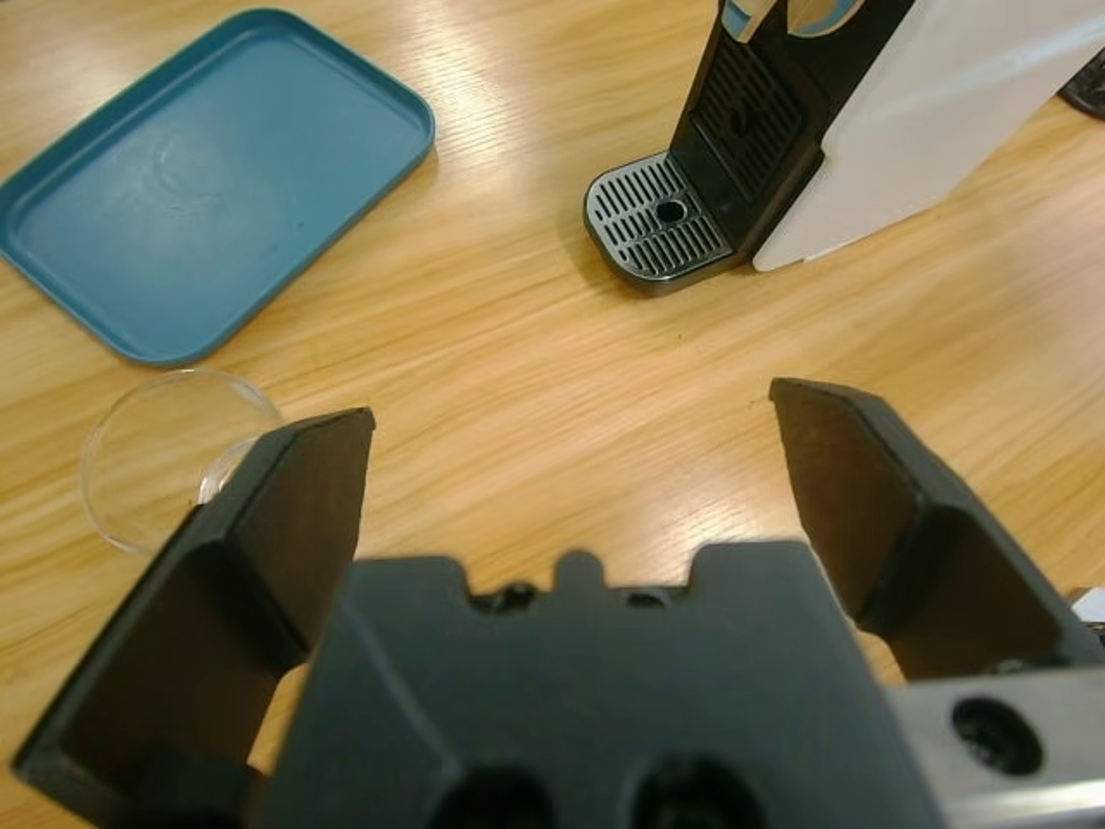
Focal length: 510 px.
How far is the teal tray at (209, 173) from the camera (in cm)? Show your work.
Physical span: about 24.0 cm
Edges: (62, 309), (347, 50)
Span in the image = sqrt((347 - 62)^2 + (309 - 50)^2) = 385 px
Depth = focal length * physical span / span in the image = 510 * 24.0 / 385 = 31.8 cm
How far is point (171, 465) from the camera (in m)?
0.27
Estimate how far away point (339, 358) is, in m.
0.29
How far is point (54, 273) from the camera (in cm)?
28.2
